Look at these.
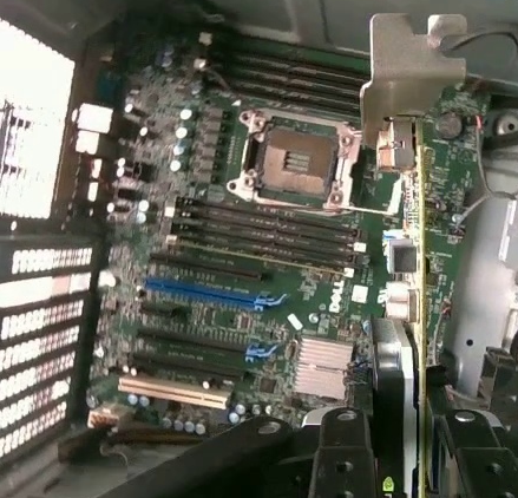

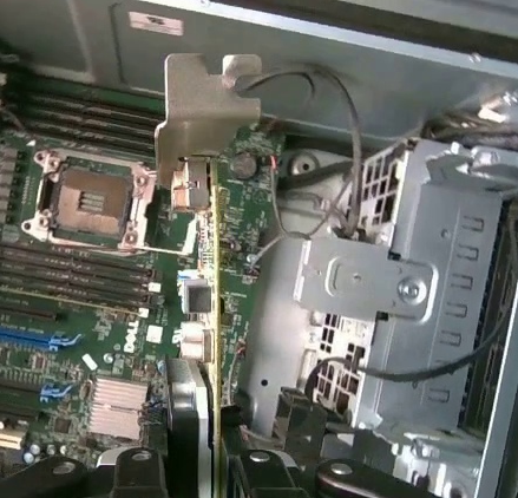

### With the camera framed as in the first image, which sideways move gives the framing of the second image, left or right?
right

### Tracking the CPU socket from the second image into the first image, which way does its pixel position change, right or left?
right

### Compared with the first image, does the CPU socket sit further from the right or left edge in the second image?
right

